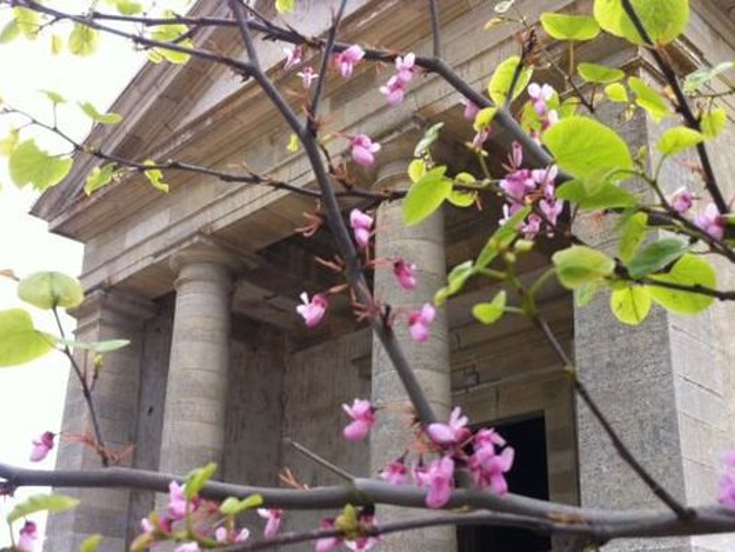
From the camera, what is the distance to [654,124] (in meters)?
8.84

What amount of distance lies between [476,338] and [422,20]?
578cm

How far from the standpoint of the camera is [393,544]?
9.38 meters

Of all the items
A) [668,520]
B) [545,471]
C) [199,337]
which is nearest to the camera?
[668,520]

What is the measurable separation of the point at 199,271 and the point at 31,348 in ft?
40.0

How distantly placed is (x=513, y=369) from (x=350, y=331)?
3667 mm

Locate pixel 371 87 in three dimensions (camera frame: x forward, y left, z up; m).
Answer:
(12.03, -0.05, 2.24)

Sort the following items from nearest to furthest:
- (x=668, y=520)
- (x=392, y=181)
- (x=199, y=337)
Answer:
(x=668, y=520) → (x=392, y=181) → (x=199, y=337)

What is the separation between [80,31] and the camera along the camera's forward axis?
406 cm

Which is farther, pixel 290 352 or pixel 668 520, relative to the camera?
pixel 290 352

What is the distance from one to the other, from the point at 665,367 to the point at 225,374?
24.6ft

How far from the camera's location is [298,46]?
3786mm

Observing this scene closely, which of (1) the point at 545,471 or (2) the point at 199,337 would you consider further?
(1) the point at 545,471

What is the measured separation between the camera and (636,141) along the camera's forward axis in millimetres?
8761

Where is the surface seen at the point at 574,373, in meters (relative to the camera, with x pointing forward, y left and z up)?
(1.92, -0.39, -0.18)

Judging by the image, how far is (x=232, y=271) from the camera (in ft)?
47.6

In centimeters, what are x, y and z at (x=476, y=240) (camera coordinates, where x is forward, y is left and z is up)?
(1524, -164, 53)

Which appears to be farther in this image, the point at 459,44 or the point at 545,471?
the point at 545,471

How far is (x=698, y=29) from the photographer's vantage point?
32.5 feet

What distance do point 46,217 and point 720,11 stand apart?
454 inches

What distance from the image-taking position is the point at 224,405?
13819mm

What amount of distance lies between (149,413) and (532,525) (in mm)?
14988

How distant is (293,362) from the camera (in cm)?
1857
